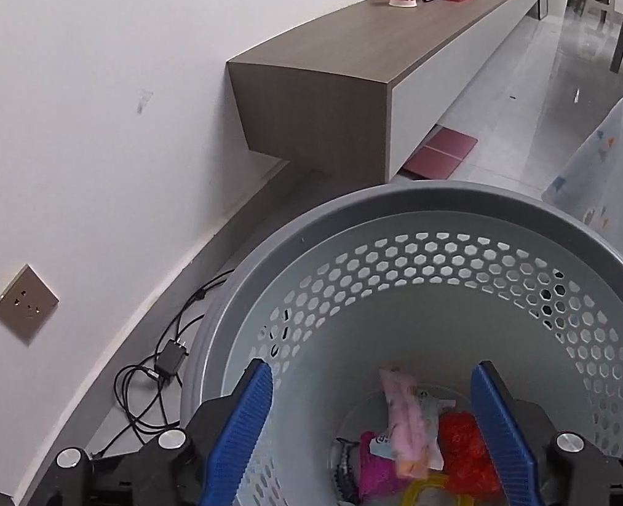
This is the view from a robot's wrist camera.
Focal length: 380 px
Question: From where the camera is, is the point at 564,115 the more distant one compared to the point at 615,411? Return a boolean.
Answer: True

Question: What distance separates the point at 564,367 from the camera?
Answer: 9 inches.

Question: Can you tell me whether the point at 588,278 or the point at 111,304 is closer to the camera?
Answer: The point at 588,278.

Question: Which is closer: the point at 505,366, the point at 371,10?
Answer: The point at 505,366.

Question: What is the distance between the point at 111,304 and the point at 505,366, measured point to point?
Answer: 24 inches.

